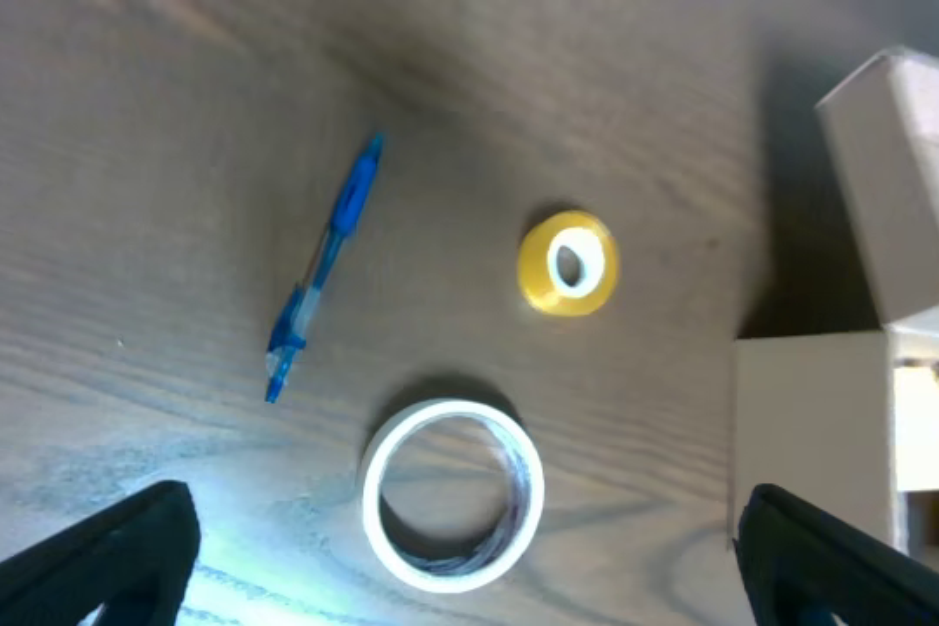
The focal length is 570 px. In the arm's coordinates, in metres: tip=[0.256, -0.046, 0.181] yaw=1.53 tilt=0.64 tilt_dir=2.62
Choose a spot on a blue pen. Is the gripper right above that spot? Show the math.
Blue pen: at (287, 339)
Going straight down, the gripper lands at: (329, 419)
Gap right in the picture ≈ -0.022 m
Gap up in the picture ≈ 0.038 m
Picture right, in the arm's axes = (cos(yaw), sin(yaw)) = (cos(1.53), sin(1.53)) = (0.041, 0.999)
Picture up, in the arm's axes = (-sin(yaw), cos(yaw)) = (-0.999, 0.041)
Move = gap right × picture right + gap up × picture up = -0.022 × (0.041, 0.999) + 0.038 × (-0.999, 0.041) = (-0.039, -0.020) m
New position = tip + move = (0.256, -0.046) + (-0.039, -0.020) = (0.217, -0.066) m
Length of the move = √((-0.039)² + (-0.020)²) = 0.044 m
Lined up (within 0.02 m)? 0.044 ≥ 0.02, so no
